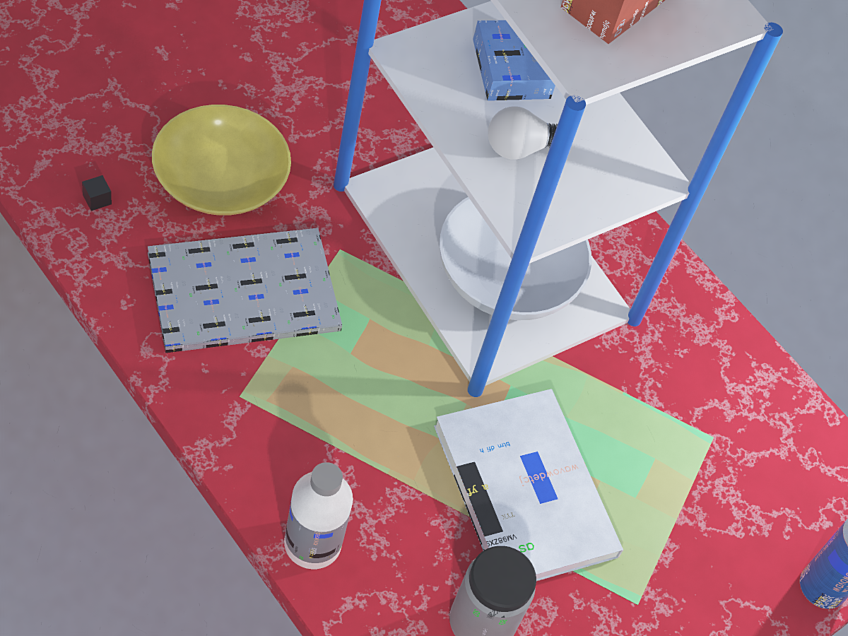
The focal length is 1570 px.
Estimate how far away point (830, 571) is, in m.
1.616
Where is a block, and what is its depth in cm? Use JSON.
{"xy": [97, 193], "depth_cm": 179.6}
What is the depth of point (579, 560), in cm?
164.0
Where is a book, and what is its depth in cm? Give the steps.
Pixel: (528, 483)
Opposite edges: (494, 403), (562, 573)
Size in pixels = √((562 − 494)² + (573 − 403)²) = 183 px
True size ≈ 20.4 cm
Depth = focal length × true size ÷ size in pixels = 1570 × 20.4 ÷ 183 = 175.0 cm
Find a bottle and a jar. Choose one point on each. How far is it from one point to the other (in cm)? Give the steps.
Bottle: pixel (318, 517), depth ≈ 152.1 cm
Jar: pixel (494, 593), depth ≈ 149.9 cm
Difference across the image ≈ 18.3 cm
Depth difference = 152.1 − 149.9 = 2.2 cm
Straight-line distance = √(difference across the image² + depth difference²) = √(18.3² + 2.2²) = 18.4 cm
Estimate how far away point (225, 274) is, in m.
1.777
